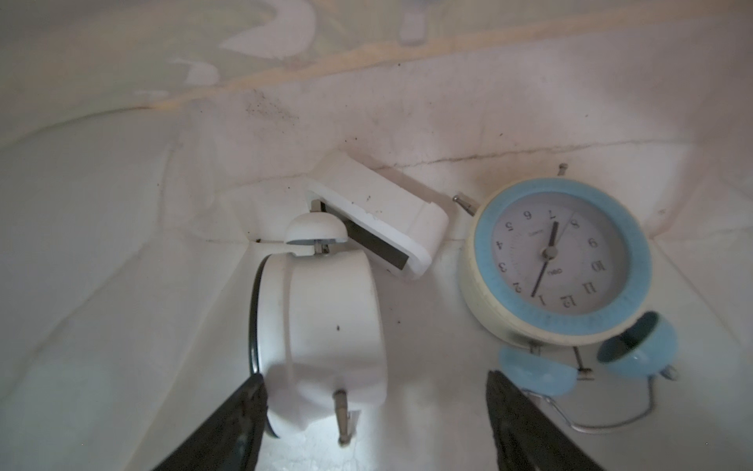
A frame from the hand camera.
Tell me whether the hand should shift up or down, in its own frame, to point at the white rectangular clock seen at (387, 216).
up
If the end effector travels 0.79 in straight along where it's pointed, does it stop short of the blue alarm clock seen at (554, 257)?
yes
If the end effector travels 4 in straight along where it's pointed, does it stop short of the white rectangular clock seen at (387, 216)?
no
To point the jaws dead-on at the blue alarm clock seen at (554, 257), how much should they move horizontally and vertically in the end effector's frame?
right 88 mm, up 21 mm
